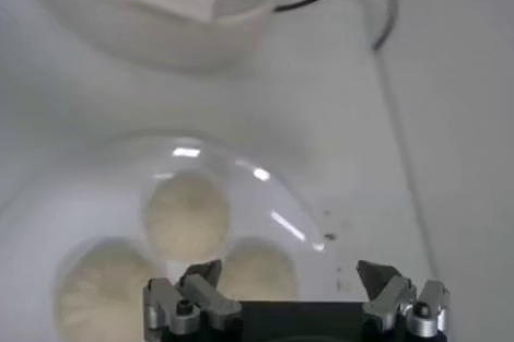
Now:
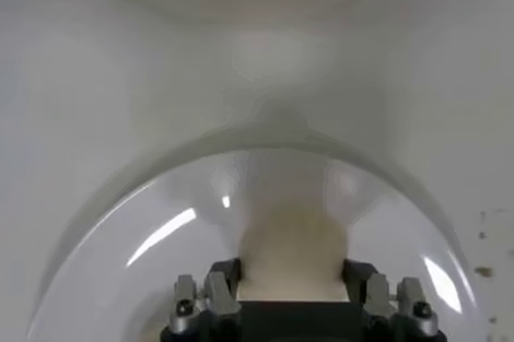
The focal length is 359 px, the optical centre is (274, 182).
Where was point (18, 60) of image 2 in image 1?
[19, 41]
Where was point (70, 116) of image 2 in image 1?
[56, 84]
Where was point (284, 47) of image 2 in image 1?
[221, 64]
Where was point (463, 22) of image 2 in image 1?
[336, 69]
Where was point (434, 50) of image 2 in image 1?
[318, 82]
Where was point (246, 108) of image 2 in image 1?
[192, 98]
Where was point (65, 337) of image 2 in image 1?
[29, 243]
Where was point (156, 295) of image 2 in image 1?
[112, 219]
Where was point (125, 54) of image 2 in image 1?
[106, 50]
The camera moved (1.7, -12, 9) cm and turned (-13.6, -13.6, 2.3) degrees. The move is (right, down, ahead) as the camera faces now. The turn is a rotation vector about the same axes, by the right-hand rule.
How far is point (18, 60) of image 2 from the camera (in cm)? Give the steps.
Same point in image 1: (19, 41)
Lens distortion: small
With the camera's turn undone = (19, 41) rotated by (13.6, 13.6, -2.3) degrees = (103, -32)
Shift in y = -32 - 60 = -92 px
Pixels from centre = -32 - 182 = -214 px
Depth = (focal length · move down - pixels from centre · move ahead) / shift = (359 · (-12) - (-214) · 9) / (-92) = (-4308 - (-1926)) / (-92) = -2382 / (-92) = 25.9 cm
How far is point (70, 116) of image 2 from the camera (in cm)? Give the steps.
Same point in image 1: (56, 84)
Lens distortion: small
With the camera's turn undone = (56, 84) rotated by (13.6, 13.6, -2.3) degrees = (141, 9)
Shift in y = 9 - 116 = -107 px
Pixels from centre = 9 - 182 = -173 px
Depth = (focal length · move down - pixels from centre · move ahead) / shift = (359 · (-12) - (-173) · 9) / (-107) = (-4308 - (-1557)) / (-107) = -2751 / (-107) = 25.7 cm
